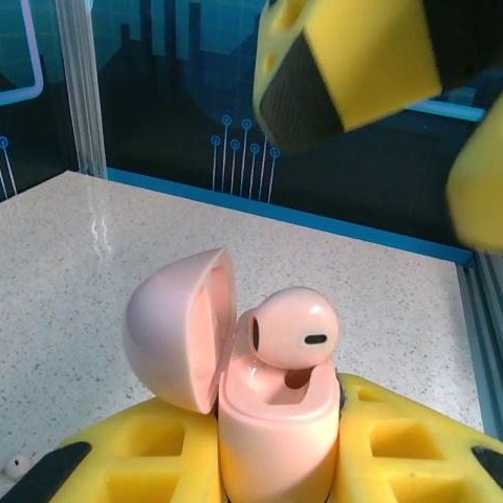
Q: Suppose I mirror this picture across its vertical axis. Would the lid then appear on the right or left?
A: right
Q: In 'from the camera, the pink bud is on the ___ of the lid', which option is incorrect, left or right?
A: left
